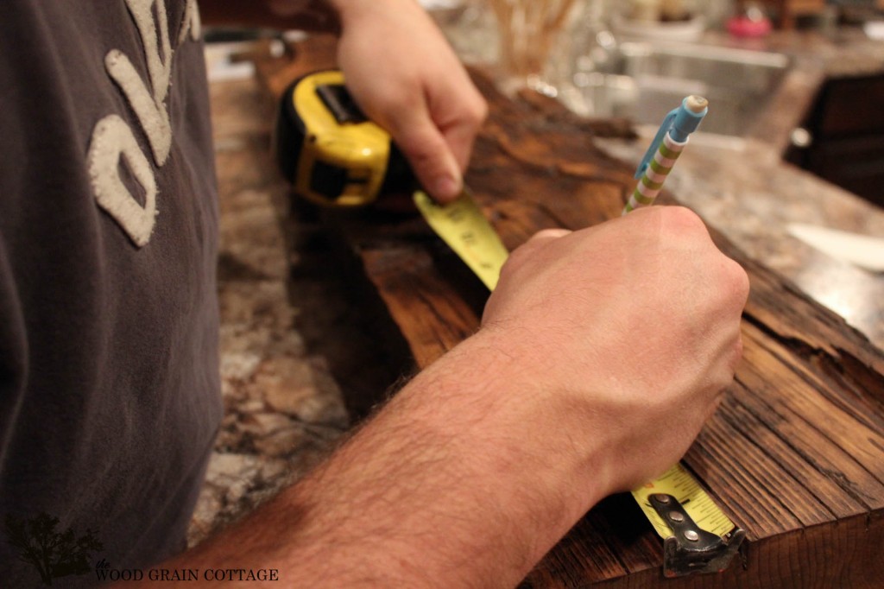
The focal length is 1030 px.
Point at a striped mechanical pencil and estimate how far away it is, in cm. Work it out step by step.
Location: (666, 150)
Endpoints: (624, 214), (698, 97)
Apparent span = sqrt((698 - 624)^2 + (214 - 97)^2) = 138 px
Physical span: about 6.0 cm
Distance from the camera = focal length * physical span / apparent span = 1030 * 6.0 / 138 = 44.8 cm
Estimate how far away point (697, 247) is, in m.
0.429
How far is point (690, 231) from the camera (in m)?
0.435
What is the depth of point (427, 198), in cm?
62.3
